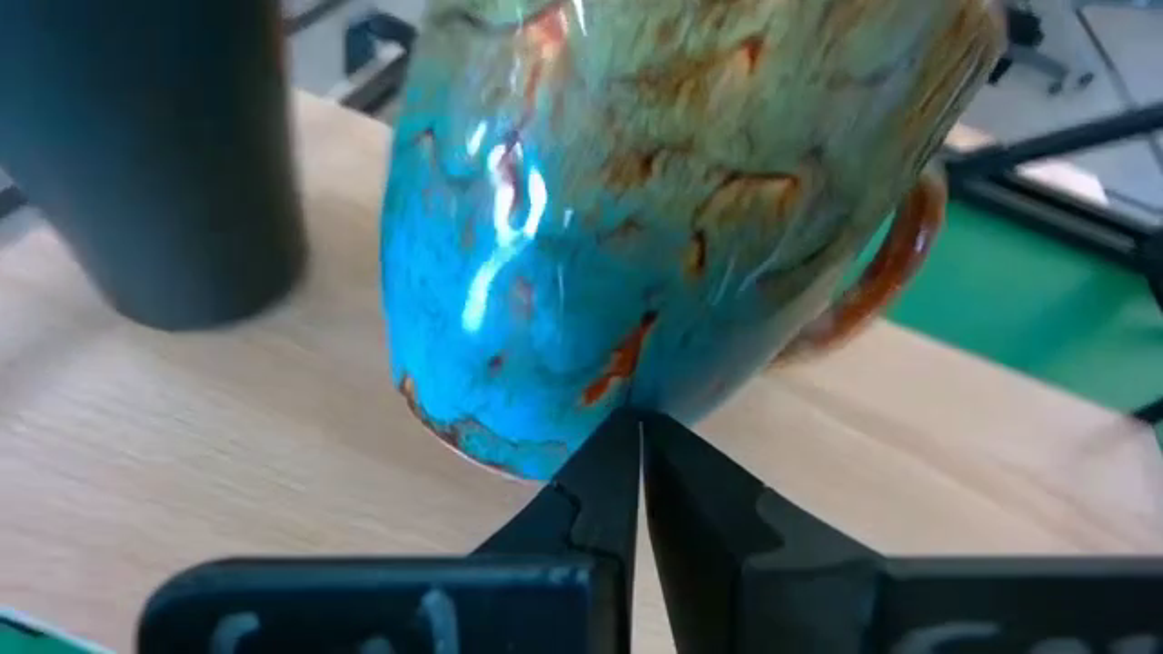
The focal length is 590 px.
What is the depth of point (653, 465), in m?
0.090
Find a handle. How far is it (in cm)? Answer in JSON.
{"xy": [918, 220], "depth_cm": 11.7}
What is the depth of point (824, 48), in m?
0.071
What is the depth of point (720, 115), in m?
0.075
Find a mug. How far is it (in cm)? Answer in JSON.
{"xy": [660, 153], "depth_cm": 7.8}
